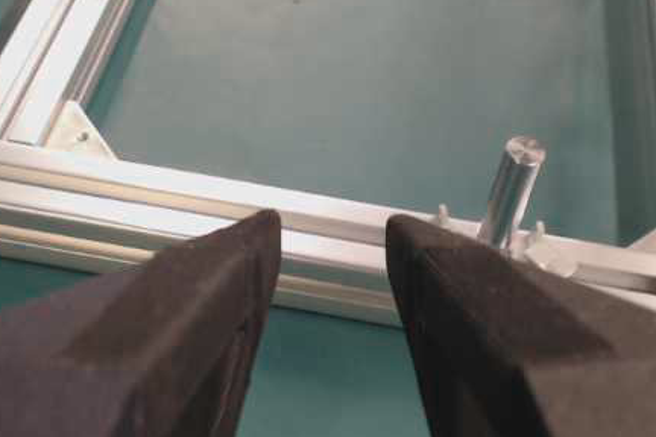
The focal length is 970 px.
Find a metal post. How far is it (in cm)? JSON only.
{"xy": [524, 154], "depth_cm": 29.3}
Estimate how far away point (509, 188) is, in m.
0.302
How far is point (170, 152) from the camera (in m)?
0.388
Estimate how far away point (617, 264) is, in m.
0.334
